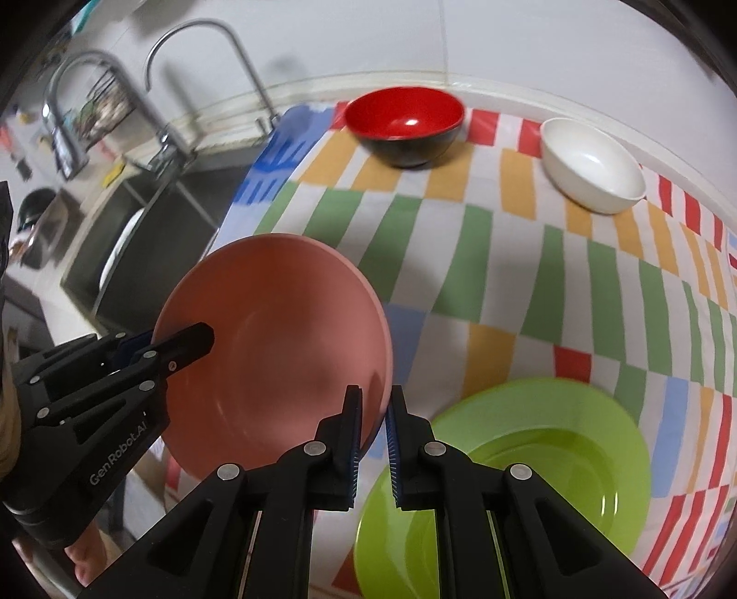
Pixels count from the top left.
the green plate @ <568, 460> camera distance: 13.8 centimeters
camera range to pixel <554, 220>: 21.1 centimeters
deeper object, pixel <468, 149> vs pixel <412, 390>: Pixel <468, 149>
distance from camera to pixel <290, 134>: 31.3 centimeters
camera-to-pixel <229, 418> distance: 14.5 centimeters
